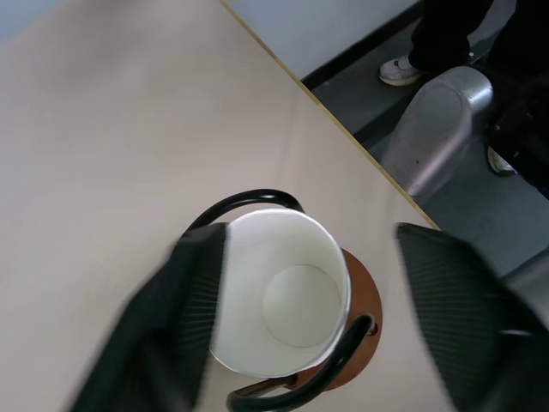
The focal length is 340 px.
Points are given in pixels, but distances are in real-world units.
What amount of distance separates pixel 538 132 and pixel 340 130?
18.8 centimetres

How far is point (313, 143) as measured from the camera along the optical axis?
0.987ft

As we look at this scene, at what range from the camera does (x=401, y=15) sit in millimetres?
943

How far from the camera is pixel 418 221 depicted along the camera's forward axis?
26.0 centimetres

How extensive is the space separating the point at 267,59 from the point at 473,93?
217 millimetres

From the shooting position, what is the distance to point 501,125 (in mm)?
342

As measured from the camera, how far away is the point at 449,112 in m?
0.366

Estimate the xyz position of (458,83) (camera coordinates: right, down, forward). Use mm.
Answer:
(196, -132, 355)

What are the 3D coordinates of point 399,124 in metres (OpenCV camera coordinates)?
(0.163, -0.107, 0.438)

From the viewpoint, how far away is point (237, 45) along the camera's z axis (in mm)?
354

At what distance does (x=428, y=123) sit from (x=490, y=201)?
0.686m

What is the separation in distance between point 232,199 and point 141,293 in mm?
95

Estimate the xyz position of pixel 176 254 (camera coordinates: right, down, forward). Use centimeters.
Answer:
(-2.2, 1.1, 7.8)

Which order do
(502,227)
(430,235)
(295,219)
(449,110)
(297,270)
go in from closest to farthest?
(430,235), (295,219), (297,270), (449,110), (502,227)

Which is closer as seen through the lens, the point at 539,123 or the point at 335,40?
the point at 539,123

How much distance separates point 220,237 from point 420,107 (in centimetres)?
37.3

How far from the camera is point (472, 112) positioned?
35.2 centimetres

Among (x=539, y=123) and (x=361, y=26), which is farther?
(x=361, y=26)

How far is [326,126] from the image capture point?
30.2 centimetres

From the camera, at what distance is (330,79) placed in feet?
3.490

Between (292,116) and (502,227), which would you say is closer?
(292,116)

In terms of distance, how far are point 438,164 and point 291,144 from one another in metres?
0.210

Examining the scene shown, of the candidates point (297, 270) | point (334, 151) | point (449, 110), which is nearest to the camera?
point (297, 270)
